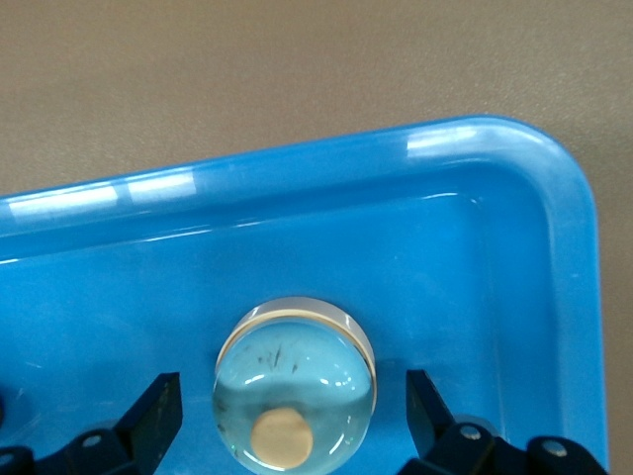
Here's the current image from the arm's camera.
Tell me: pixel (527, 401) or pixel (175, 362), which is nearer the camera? pixel (527, 401)
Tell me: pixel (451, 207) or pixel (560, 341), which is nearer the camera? pixel (560, 341)
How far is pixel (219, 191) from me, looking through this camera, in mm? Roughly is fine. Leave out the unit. 121
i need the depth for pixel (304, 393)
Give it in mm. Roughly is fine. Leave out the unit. 126
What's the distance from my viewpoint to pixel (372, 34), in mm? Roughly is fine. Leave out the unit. 141
